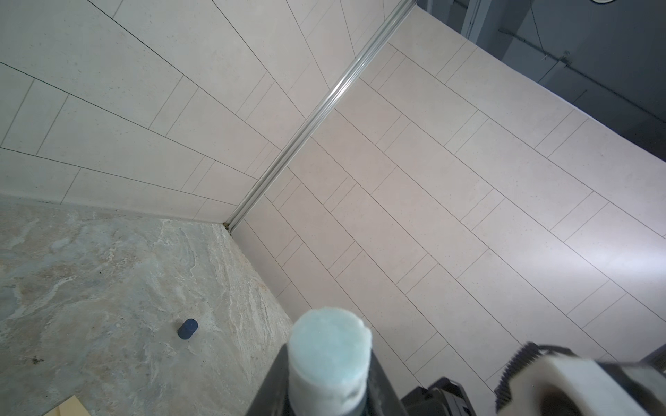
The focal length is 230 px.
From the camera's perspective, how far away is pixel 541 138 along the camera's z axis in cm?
62.1

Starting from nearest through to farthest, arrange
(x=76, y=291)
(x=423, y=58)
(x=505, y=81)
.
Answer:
(x=76, y=291) < (x=505, y=81) < (x=423, y=58)

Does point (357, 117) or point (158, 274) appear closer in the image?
point (158, 274)

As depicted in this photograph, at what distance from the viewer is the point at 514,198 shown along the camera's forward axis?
2.058 feet

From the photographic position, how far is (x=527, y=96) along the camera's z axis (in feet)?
2.096

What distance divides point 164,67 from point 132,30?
0.065 meters

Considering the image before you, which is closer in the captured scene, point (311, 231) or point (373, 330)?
point (373, 330)

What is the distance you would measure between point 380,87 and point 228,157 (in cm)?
53.0

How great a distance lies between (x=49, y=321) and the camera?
31.5 cm

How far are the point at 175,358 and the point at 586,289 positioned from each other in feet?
2.989

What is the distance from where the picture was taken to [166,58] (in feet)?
1.429

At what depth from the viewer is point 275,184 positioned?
2.819 ft

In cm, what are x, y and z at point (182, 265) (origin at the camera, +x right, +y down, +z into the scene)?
(-33.6, 9.8, 56.2)

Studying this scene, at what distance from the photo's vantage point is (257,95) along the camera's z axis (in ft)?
2.019

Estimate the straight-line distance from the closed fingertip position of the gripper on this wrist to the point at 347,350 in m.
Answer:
0.033

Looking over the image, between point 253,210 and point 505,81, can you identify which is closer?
point 505,81

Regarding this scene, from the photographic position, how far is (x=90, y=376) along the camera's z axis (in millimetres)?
305

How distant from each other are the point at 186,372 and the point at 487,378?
0.715 m

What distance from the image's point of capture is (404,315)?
0.684 metres

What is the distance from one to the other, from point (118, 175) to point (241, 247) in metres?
0.440

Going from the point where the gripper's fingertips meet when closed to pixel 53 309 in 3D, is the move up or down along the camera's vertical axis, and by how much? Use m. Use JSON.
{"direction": "down", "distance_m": 0.064}

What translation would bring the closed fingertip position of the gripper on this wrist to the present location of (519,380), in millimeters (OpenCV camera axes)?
(91, 17, 12)

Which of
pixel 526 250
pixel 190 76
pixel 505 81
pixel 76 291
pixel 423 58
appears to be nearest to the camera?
pixel 76 291

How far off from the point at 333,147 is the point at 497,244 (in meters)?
0.552

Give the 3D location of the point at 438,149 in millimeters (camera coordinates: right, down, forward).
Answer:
(352, -200, 697)

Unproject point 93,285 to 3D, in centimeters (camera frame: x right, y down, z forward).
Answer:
(-38.1, 10.0, 38.8)

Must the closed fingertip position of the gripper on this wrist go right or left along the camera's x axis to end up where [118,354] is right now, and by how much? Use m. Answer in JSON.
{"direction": "left", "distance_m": 0.301}
